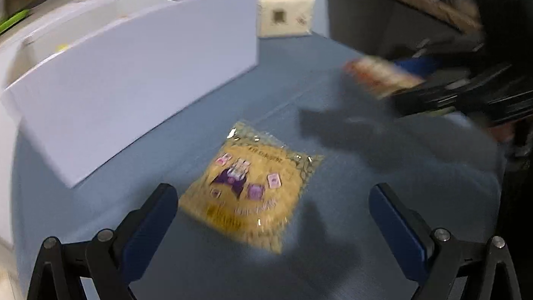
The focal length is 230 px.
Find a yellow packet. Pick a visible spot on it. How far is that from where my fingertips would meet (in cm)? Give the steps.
Where the fingertips would meet: pixel (274, 178), depth ≈ 13.1 cm
Yellow packet: pixel (246, 194), depth ≈ 16.3 cm
Ahead = object depth - fingertip depth = 16.3 - 13.1 = 3.2 cm
Right of the fingertips ≈ -2.1 cm
Down from the fingertips ≈ 2.1 cm
Distance = √(ahead² + right² + down²) = √(3.2² + (-2.1)² + 2.1²) = 4.4 cm
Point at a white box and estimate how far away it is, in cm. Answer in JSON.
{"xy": [95, 78], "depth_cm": 14.7}
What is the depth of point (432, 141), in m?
0.241
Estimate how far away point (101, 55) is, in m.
0.143
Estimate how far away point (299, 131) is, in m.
0.240
